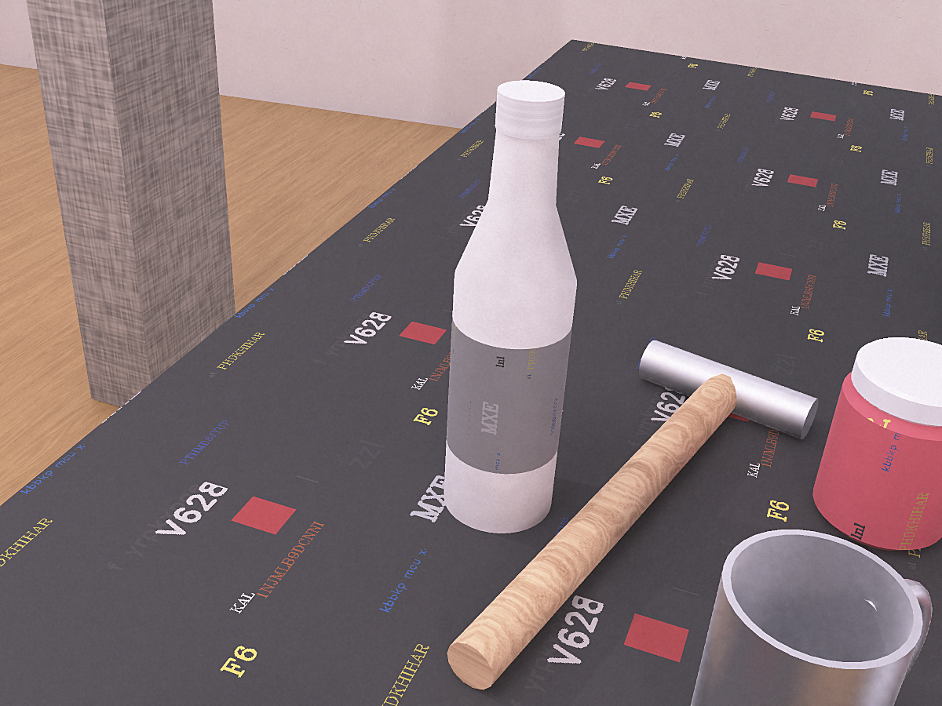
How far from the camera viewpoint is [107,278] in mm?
1591

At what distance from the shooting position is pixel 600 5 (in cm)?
267.9

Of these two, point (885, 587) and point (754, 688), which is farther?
point (885, 587)

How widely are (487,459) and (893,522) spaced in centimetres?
21.5

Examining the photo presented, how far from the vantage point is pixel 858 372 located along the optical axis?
0.544 metres

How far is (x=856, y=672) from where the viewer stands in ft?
1.143

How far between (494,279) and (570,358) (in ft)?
0.781

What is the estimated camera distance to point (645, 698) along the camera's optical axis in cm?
47.4

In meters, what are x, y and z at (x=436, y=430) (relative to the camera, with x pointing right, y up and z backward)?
(-0.021, -0.047, -0.641)

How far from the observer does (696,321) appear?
774 millimetres

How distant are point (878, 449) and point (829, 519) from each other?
5.9 cm

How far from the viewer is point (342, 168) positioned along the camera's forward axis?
2.648 metres

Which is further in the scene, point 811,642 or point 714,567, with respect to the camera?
point 714,567

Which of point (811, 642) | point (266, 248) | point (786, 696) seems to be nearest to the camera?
point (786, 696)

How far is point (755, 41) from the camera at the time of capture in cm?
262.8

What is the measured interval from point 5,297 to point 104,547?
1638 millimetres

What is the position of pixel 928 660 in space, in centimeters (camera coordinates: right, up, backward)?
(21.7, -14.6, -50.2)
